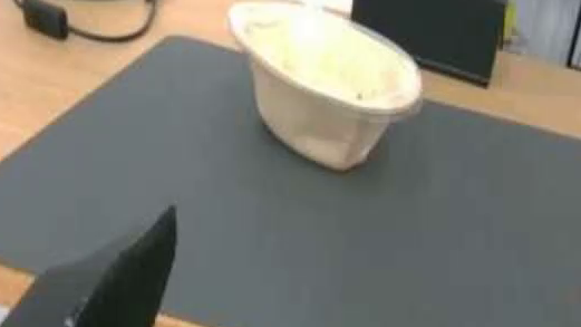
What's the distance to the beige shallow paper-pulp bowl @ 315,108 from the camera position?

0.444 m or so.

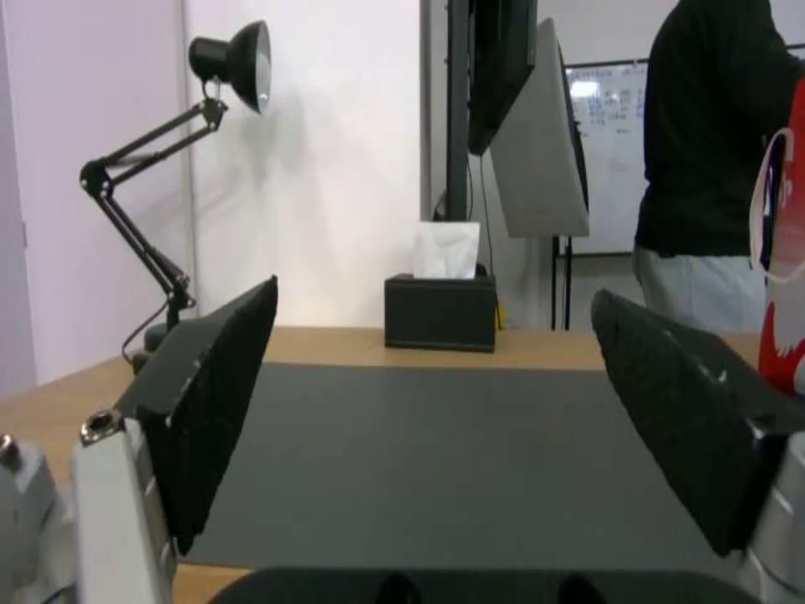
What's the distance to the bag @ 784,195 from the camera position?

0.476 m or so.

